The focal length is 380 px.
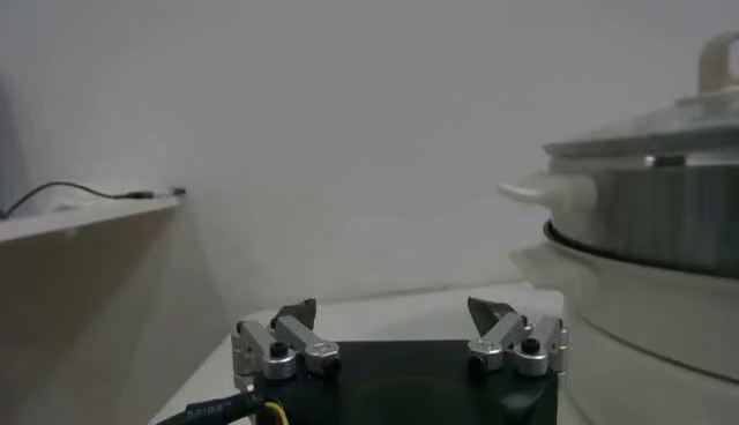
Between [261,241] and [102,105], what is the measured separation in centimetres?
34.8

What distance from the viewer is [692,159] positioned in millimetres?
183

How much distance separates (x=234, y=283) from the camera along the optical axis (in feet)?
2.136

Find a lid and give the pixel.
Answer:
[682, 121]

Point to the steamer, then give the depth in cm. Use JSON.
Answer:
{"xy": [651, 226], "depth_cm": 20.7}

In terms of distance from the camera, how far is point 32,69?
0.625 metres

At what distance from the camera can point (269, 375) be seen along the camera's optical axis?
5.98 inches

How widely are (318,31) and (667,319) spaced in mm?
569

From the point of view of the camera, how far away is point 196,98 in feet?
2.012

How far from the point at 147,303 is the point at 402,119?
54.4cm

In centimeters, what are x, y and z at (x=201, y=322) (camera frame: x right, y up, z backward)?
(-30.2, -18.7, -66.4)

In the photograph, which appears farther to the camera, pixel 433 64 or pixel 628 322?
pixel 433 64

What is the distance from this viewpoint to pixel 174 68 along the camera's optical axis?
609 mm

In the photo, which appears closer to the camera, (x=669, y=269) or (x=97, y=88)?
(x=669, y=269)

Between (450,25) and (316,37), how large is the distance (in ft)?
0.678

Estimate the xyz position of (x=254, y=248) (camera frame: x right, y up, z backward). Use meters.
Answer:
(-0.200, -0.055, -0.641)

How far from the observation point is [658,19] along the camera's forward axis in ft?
1.815

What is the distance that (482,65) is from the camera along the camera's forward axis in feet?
1.899
